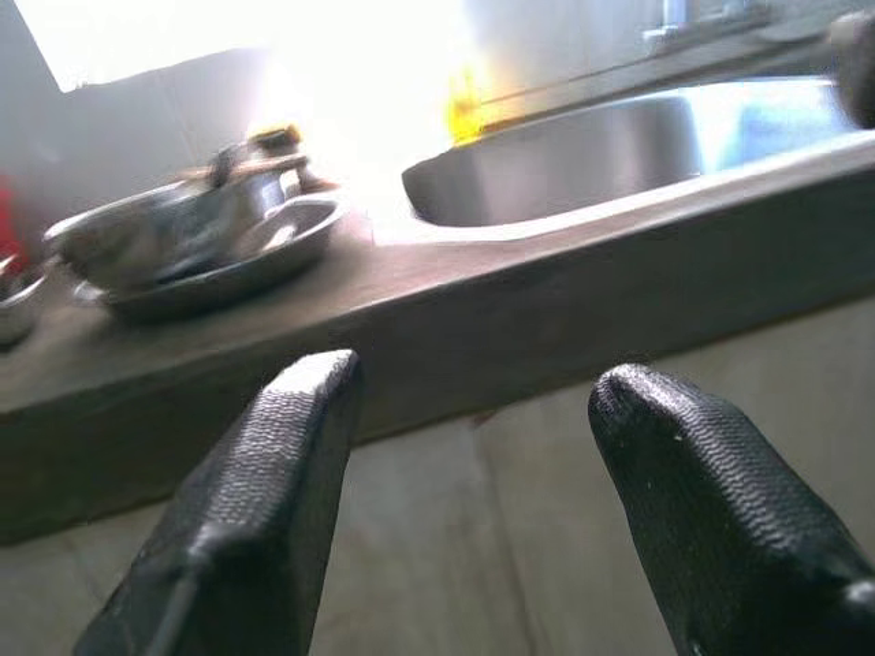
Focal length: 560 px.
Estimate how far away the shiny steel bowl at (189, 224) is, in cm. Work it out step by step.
Actual size ≈ 12.3 cm
Opposite edges: (68, 265), (281, 194)
Apparent size = √((281 − 68)² + (265 − 194)²) = 225 px
Depth = focal length × actual size / apparent size = 560 × 12.3 / 225 = 30.6 cm
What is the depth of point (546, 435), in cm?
35.2
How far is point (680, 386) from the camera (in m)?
0.085
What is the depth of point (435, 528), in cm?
37.5
